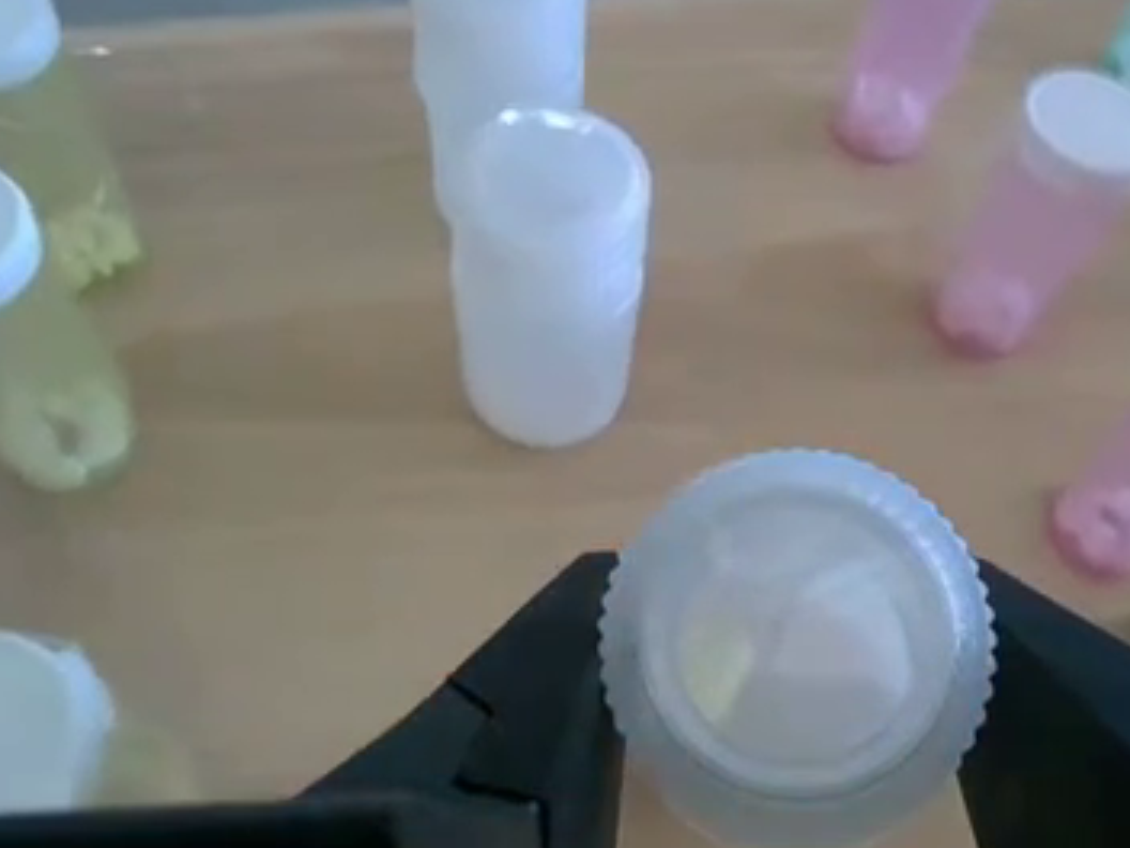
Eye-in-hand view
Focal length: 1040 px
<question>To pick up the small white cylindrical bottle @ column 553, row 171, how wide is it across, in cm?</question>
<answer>3.2 cm</answer>
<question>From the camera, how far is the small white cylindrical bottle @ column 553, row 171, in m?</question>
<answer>0.163 m</answer>
